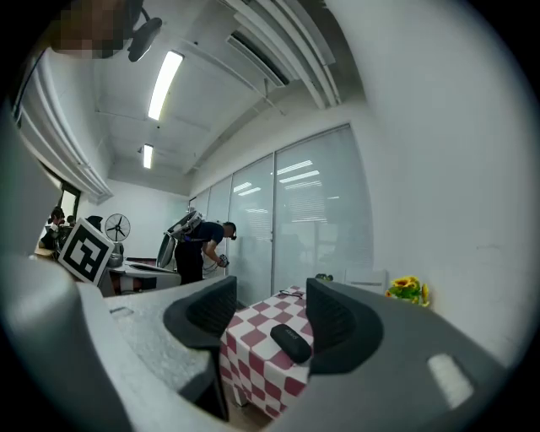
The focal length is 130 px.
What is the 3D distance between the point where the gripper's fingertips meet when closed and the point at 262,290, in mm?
1728

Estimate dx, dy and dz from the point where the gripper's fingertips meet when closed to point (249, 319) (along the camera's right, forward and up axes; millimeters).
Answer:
(-82, 330, -375)

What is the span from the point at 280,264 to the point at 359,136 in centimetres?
164.3

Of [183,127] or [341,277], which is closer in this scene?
[341,277]

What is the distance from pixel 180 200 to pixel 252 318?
15.953 ft

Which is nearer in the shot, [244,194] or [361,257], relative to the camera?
[361,257]

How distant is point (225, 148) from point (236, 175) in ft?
3.592

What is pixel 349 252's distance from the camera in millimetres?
998

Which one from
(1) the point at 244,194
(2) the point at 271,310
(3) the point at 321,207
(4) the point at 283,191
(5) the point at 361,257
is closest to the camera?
(2) the point at 271,310

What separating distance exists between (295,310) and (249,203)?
1.642 m

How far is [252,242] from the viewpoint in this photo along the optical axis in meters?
1.796

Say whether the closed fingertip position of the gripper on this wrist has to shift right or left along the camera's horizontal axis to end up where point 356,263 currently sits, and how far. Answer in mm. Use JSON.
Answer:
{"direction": "right", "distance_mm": 746}

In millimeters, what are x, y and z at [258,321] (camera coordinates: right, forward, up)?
(-50, 424, -428)

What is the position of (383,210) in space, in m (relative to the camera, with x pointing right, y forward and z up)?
(0.916, 0.840, 0.042)

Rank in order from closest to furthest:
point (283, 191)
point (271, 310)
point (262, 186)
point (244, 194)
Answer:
point (271, 310) → point (283, 191) → point (262, 186) → point (244, 194)

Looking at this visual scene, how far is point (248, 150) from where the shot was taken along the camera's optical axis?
2.165m

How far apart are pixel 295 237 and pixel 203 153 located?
3594 millimetres

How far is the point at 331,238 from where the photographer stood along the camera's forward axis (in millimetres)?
1126

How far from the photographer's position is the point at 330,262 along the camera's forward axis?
109.4 centimetres

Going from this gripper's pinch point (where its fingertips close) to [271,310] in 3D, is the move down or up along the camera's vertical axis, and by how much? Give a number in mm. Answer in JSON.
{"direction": "down", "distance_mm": 392}

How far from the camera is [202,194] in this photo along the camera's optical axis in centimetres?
337.6

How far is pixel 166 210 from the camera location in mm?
3595

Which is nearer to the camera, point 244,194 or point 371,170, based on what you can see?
point 371,170

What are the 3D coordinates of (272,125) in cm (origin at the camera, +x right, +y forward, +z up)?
(3.2, 184.5, 149.2)

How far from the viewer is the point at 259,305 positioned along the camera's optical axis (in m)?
0.556

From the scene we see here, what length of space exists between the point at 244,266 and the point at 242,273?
135 mm

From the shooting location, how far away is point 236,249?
2.022 metres
